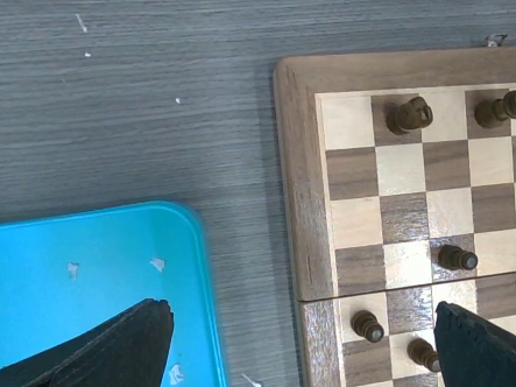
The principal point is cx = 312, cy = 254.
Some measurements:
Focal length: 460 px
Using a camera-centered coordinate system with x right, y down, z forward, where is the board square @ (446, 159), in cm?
(8.4, -5.9, 28.3)

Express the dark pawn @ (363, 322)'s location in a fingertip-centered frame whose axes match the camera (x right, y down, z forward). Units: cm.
(3.5, 2.3, 12.9)

